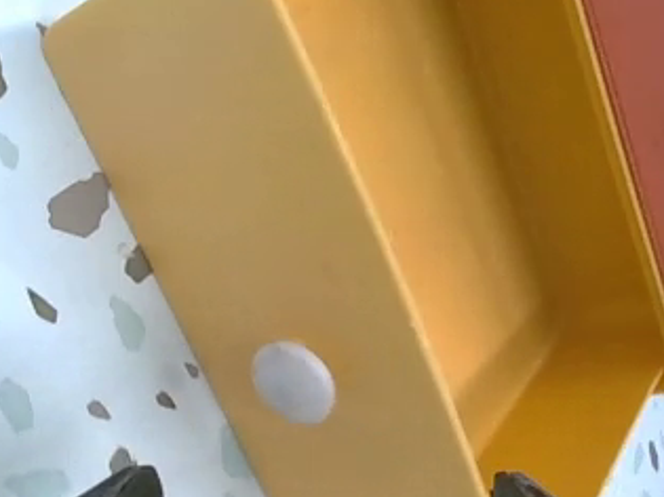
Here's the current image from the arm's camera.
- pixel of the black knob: not in the image
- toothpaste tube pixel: toothpaste tube not found
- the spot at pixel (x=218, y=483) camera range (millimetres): 210
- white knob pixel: (x=294, y=382)
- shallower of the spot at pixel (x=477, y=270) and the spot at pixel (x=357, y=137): spot at pixel (x=357, y=137)
